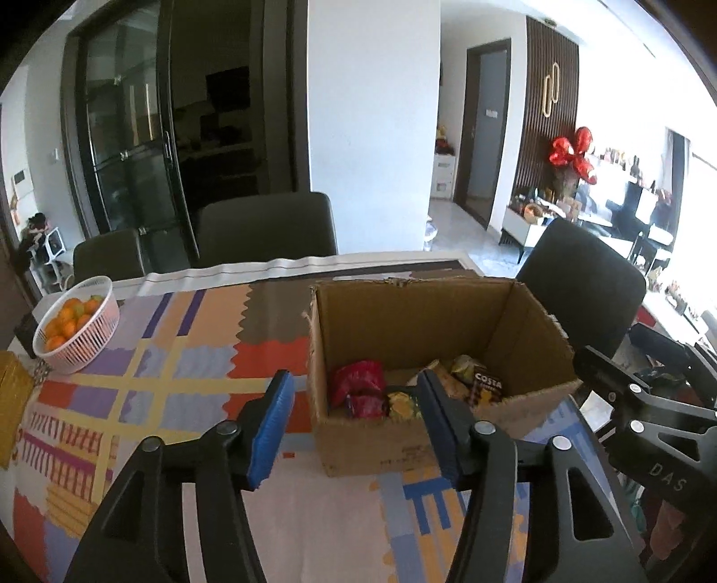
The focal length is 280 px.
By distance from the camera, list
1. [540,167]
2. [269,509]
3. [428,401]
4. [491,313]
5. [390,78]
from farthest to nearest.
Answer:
[540,167] > [390,78] > [491,313] > [269,509] > [428,401]

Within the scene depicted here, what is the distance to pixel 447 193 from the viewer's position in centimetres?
324.0

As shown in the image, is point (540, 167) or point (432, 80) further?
point (540, 167)

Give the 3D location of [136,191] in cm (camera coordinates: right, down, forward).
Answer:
(-129.2, -67.1, 114.1)

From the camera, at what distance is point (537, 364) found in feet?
0.79

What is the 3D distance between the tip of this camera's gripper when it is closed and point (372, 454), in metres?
0.11

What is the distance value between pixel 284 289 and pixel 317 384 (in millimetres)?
330

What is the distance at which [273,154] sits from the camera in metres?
1.25

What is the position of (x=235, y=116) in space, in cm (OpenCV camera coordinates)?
(-141.3, -222.8, 248.2)

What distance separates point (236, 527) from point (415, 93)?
138.6 centimetres

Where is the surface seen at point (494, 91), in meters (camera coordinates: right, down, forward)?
(1.581, -2.423, 2.118)

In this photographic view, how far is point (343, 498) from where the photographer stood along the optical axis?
0.23 meters

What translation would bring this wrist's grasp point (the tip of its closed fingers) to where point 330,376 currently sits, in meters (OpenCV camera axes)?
(-0.031, 0.055, 0.206)

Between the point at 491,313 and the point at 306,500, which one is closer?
the point at 306,500

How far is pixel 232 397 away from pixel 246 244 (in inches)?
17.58

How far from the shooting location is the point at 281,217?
2.155 ft

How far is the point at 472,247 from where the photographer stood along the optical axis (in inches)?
88.56

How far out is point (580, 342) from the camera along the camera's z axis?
53.7 cm

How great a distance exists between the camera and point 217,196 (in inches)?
111.62

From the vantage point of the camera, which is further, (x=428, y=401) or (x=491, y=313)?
(x=491, y=313)

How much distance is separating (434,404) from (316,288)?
18.6cm

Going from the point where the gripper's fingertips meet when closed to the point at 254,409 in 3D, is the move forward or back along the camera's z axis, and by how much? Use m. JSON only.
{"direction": "back", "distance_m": 0.044}

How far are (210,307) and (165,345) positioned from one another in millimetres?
115

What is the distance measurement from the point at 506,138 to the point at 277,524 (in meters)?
2.83

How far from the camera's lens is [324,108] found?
97.1 cm

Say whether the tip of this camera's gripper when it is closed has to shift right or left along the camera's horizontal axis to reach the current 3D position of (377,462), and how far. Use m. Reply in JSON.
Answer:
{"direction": "right", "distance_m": 0.021}

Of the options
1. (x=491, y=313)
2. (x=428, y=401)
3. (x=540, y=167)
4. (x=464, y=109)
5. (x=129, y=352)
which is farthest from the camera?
(x=464, y=109)
